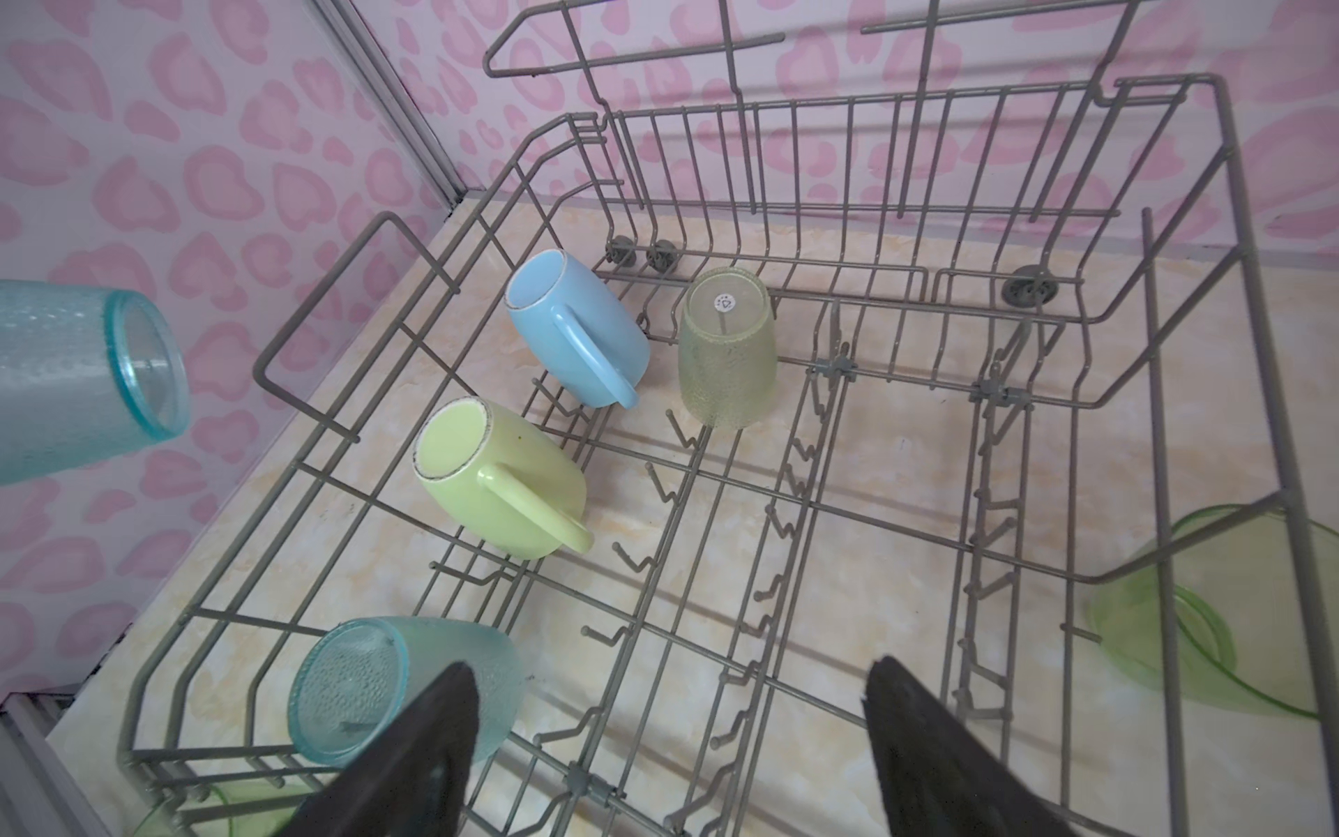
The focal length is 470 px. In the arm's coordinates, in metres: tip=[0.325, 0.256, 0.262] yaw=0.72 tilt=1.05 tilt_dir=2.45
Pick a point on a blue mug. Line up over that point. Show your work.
Blue mug: at (579, 326)
Spot straight below the gripper: (762, 720)
Offset right in the picture ≈ -0.092 m
Offset up in the picture ≈ 0.221 m
Picture right, in the arm's axes = (cos(yaw), sin(yaw)) = (cos(0.72), sin(0.72)) = (0.752, 0.659)
Picture up, in the arm's axes = (-sin(yaw), cos(yaw)) = (-0.659, 0.752)
Move = offset right × picture right + offset up × picture up = -0.092 × (0.752, 0.659) + 0.221 × (-0.659, 0.752) = (-0.215, 0.106) m
Target = tip + move = (0.325, 0.256) + (-0.215, 0.106) = (0.110, 0.362) m
Distance to move = √((-0.215)² + 0.106²) = 0.240 m
Lined up to begin with (within 0.02 m)? 0.240 ≥ 0.02, so no
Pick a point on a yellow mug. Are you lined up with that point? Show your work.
Yellow mug: at (501, 478)
Spot straight below the gripper: (762, 720)
Offset right in the picture ≈ -0.129 m
Offset up in the picture ≈ 0.113 m
Picture right, in the arm's axes = (cos(yaw), sin(yaw)) = (cos(0.72), sin(0.72)) = (0.752, 0.659)
Picture up, in the arm's axes = (-sin(yaw), cos(yaw)) = (-0.659, 0.752)
Move = offset right × picture right + offset up × picture up = -0.129 × (0.752, 0.659) + 0.113 × (-0.659, 0.752) = (-0.171, 0.000) m
Target = tip + move = (0.325, 0.256) + (-0.171, 0.000) = (0.154, 0.256) m
Distance to move = √((-0.171)² + 0.000²) = 0.171 m
Lined up (within 0.02 m)? 0.171 ≥ 0.02, so no
